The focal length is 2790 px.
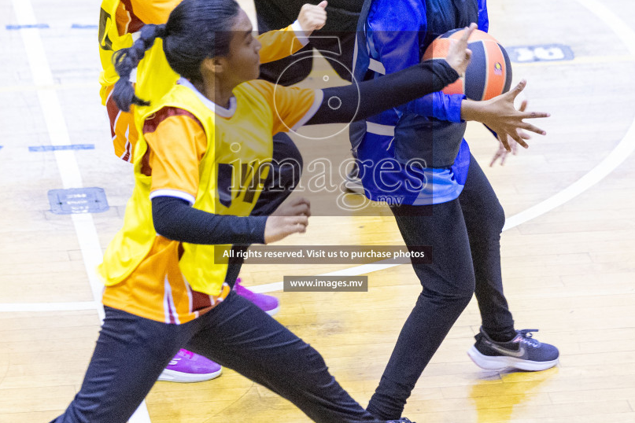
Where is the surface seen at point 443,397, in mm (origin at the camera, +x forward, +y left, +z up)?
(10185, -458, -677)

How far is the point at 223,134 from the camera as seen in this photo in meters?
7.84

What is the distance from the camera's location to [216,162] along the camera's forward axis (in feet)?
25.9

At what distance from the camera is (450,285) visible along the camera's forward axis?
9146 millimetres

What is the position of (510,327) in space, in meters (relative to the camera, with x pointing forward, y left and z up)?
(10.27, -0.71, -0.43)

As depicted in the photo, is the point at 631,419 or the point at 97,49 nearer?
the point at 631,419

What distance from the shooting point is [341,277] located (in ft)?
38.1

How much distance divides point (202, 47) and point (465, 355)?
11.0 ft

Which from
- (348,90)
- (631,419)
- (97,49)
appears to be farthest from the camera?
(97,49)

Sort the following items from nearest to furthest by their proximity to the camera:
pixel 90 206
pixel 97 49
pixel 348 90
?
1. pixel 348 90
2. pixel 90 206
3. pixel 97 49

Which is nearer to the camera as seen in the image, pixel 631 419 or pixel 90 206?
pixel 631 419

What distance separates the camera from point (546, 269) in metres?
11.6

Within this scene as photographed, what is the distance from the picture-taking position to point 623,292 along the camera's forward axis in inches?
442

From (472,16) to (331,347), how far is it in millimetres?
2061

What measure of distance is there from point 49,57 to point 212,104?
686cm

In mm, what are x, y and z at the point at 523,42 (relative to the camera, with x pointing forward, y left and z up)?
(14874, -1098, 903)

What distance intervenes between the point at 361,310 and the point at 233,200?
274 centimetres

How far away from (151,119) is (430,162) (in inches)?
59.1

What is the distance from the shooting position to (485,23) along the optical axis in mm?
9489

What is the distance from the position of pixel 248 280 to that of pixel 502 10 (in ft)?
14.1

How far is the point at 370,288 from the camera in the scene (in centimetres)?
1141

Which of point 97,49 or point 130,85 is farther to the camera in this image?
point 97,49

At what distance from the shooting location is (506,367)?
1042 cm
